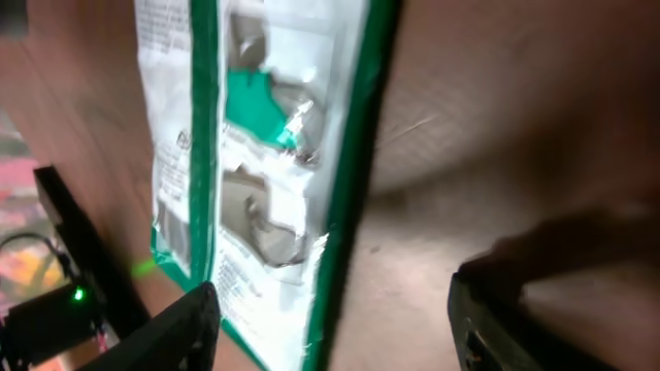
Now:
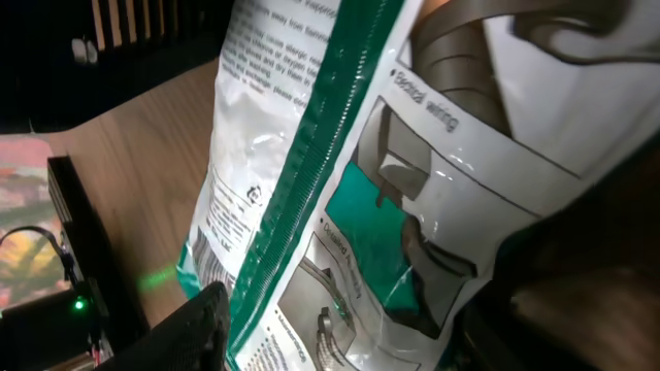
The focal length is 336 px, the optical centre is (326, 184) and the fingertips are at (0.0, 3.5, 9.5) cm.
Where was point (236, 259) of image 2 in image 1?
[184, 205]
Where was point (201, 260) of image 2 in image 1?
[165, 228]
